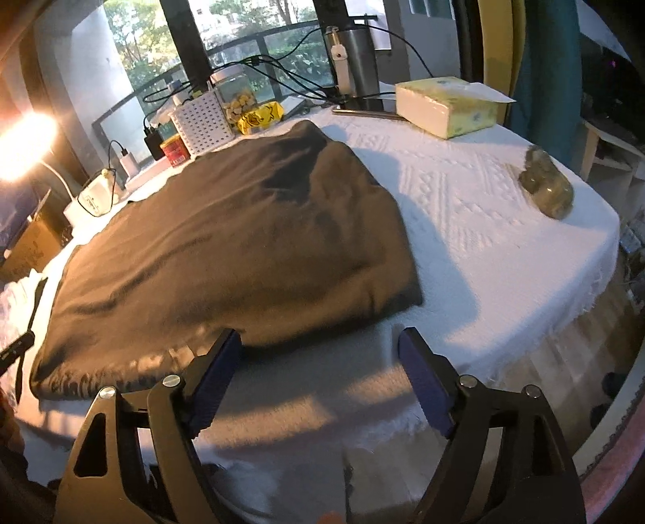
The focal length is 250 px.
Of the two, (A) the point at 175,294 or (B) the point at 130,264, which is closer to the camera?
(A) the point at 175,294

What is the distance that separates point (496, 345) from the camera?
100mm

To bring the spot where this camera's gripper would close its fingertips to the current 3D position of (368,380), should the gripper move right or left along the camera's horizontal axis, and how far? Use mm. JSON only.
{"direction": "right", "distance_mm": 22}

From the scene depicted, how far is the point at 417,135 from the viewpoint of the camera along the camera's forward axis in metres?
0.255

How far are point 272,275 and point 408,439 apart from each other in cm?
12.1

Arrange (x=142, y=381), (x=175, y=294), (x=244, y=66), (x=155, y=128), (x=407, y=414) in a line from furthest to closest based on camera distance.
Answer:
(x=155, y=128)
(x=244, y=66)
(x=175, y=294)
(x=142, y=381)
(x=407, y=414)

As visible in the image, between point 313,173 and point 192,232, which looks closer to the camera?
point 192,232

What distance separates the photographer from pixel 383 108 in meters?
0.320

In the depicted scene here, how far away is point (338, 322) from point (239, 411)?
0.074 m

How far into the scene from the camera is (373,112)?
318mm

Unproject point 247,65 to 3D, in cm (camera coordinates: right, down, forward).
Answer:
(-13.9, -37.7, 34.8)

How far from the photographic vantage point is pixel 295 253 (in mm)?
161

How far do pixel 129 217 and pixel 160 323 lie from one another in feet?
0.833

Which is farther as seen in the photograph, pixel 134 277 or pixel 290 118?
pixel 290 118

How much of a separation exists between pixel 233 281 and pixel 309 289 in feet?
0.173

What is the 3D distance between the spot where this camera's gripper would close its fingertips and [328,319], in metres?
0.011

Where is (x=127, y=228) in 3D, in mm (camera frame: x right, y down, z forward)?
(-274, -49, 275)

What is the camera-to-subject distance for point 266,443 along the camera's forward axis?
0.099 m

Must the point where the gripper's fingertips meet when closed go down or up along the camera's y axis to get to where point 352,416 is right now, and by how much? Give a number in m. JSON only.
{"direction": "down", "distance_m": 0.036}

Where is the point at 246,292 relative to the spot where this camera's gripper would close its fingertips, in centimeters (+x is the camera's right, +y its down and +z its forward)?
(-4.7, -1.8, 2.1)

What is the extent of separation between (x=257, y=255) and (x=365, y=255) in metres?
0.072

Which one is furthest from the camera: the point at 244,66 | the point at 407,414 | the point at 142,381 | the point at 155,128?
the point at 155,128

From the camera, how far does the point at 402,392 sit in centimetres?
10.2

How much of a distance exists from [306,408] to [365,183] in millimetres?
170

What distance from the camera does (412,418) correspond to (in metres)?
0.094

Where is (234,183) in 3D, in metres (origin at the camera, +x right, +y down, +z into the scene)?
(-0.088, -0.081, 0.236)

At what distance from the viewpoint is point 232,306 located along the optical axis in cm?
14.7
